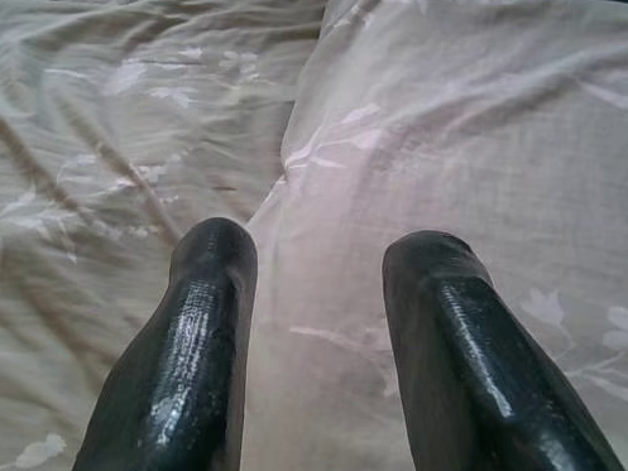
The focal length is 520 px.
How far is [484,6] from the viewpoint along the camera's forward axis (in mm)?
493

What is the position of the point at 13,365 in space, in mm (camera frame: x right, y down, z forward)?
(-219, 95, 356)

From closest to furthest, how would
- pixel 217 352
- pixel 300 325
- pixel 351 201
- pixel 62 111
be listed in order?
pixel 217 352 → pixel 300 325 → pixel 351 201 → pixel 62 111

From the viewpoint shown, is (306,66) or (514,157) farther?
(306,66)

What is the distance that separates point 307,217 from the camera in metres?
0.346

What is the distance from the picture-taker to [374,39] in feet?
1.527

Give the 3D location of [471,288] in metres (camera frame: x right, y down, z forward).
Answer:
(0.023, 0.008, 0.077)

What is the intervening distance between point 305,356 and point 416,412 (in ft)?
0.700

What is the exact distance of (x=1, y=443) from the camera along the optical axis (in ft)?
1.076

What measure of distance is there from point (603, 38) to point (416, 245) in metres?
0.489

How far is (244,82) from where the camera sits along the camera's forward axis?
558 millimetres

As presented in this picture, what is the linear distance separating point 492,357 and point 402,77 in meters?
0.402

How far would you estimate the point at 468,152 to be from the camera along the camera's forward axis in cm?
38.7

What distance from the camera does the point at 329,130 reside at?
1.294ft

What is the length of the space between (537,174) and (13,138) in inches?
17.93

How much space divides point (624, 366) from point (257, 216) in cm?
28.2

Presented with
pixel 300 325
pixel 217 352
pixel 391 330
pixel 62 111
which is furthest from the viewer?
pixel 62 111

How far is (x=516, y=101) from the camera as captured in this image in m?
0.421

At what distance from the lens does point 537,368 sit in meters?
0.064

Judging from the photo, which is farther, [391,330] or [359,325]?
[359,325]

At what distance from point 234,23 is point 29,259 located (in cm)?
37.8

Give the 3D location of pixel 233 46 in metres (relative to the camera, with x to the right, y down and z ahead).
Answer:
(-0.096, -0.224, 0.590)

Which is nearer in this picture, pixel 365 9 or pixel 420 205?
pixel 420 205
